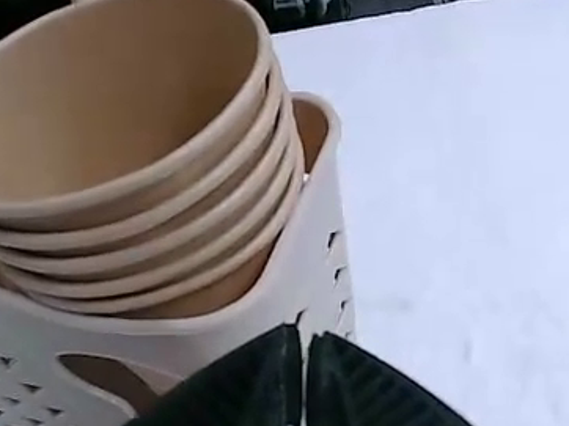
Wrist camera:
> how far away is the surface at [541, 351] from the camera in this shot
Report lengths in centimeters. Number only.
29
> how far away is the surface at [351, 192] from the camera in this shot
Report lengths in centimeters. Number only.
37
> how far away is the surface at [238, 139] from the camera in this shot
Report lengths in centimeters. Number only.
14
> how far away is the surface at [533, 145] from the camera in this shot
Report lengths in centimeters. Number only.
37
